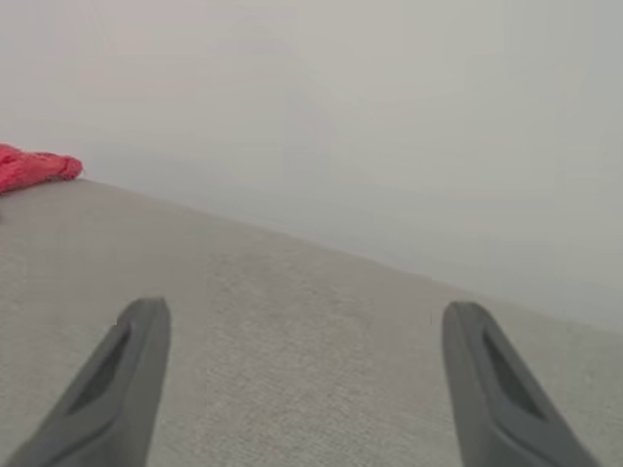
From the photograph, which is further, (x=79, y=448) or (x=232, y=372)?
(x=232, y=372)

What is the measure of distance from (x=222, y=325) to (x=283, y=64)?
27.2 centimetres

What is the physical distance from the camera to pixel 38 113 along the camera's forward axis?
2.401 ft

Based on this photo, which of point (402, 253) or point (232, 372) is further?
point (402, 253)

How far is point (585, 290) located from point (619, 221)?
2.44 inches

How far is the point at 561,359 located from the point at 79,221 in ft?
1.03

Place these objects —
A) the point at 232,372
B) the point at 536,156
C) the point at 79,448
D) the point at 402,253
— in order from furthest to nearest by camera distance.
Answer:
1. the point at 402,253
2. the point at 536,156
3. the point at 232,372
4. the point at 79,448

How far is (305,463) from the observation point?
0.926 ft

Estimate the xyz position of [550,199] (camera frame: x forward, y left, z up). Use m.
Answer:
(0.508, -0.173, 0.025)

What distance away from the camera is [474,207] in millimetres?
539

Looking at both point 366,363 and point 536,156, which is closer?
point 366,363

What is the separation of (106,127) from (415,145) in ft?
1.07

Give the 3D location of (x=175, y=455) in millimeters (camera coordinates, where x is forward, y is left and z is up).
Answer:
(286, 55, -89)

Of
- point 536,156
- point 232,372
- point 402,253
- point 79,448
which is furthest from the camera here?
point 402,253

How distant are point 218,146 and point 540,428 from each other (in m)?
0.57

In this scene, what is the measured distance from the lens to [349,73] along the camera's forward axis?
1.767 feet

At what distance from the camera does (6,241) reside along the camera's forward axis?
44.5cm

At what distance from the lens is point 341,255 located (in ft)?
1.46

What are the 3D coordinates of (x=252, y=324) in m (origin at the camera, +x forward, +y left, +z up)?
(0.367, 0.031, -0.047)

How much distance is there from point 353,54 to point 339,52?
12 millimetres

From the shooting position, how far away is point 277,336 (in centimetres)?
35.8

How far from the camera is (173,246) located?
44.3cm

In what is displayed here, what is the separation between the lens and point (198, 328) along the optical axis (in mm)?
363
